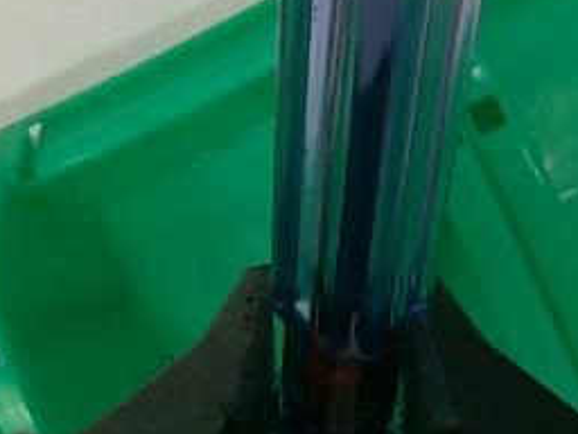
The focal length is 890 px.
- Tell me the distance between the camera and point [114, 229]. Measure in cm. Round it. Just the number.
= 27
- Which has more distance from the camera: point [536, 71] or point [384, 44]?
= point [536, 71]
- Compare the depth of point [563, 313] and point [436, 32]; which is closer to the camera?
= point [436, 32]
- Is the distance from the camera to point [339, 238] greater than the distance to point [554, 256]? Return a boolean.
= False
